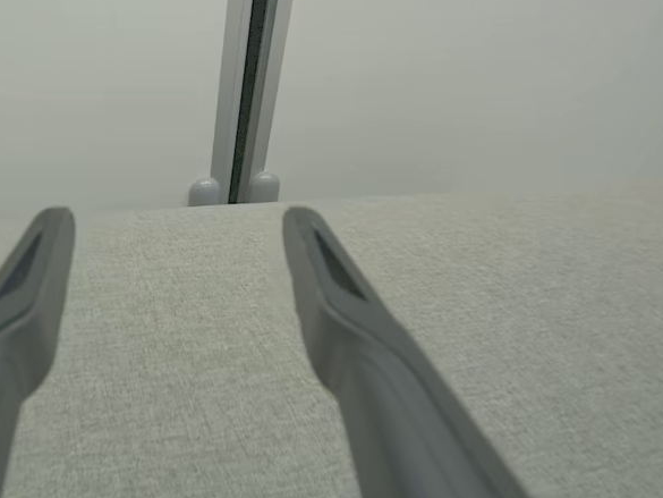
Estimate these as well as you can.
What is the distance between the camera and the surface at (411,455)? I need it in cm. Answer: approximately 6.8 centimetres
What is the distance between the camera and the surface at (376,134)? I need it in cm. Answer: approximately 76.2 centimetres
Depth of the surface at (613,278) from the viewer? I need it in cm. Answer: approximately 35.8 centimetres
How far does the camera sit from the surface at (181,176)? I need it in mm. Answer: approximately 659 millimetres
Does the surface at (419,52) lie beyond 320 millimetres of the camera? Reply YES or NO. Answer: YES
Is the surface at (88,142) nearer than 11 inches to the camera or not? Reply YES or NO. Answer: NO
